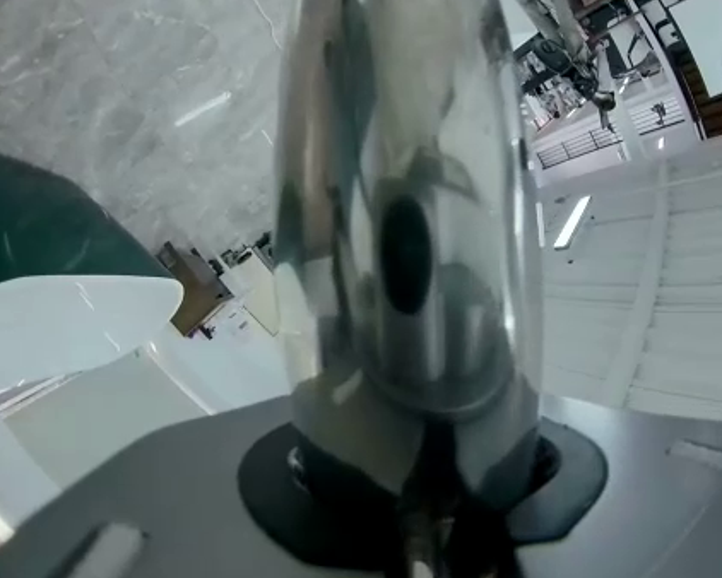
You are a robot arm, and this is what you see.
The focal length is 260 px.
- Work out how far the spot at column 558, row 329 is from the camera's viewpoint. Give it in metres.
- About 1.998 metres
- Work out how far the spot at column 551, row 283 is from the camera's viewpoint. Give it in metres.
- About 2.480 metres
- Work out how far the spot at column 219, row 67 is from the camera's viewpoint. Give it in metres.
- About 0.883 metres
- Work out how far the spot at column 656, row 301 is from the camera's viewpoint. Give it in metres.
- About 1.278 metres
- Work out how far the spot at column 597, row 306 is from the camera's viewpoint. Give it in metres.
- About 1.769 metres
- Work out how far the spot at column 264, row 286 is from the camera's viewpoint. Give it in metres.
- About 5.283 metres
